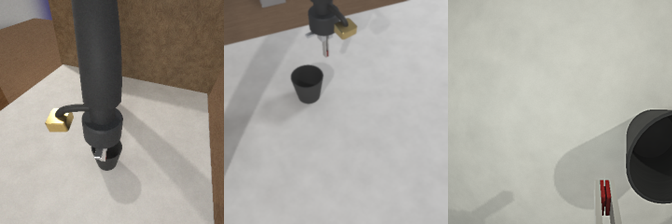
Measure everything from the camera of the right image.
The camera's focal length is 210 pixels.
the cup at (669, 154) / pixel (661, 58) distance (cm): 11.5
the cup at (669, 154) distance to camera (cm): 22.5
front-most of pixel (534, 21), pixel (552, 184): pixel (534, 21)
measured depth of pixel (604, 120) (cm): 24.1
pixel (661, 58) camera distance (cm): 21.9
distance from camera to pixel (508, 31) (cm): 23.8
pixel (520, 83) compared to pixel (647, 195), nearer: pixel (647, 195)
